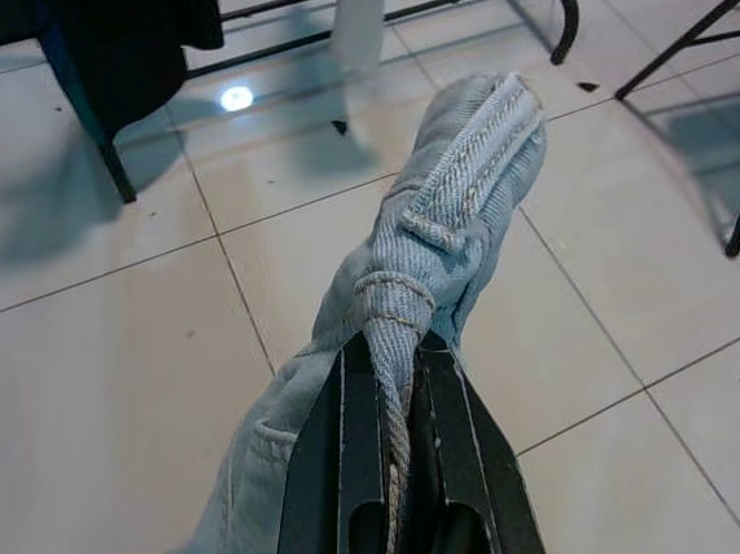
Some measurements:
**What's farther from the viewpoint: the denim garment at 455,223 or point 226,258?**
That's point 226,258.

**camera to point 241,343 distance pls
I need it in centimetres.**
86.2 cm.

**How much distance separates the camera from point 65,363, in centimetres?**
Roughly 82.4 cm.

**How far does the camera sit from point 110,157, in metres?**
About 0.869 m from the camera.

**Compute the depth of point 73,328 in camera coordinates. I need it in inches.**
33.4 in or so.

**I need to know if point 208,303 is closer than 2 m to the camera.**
Yes

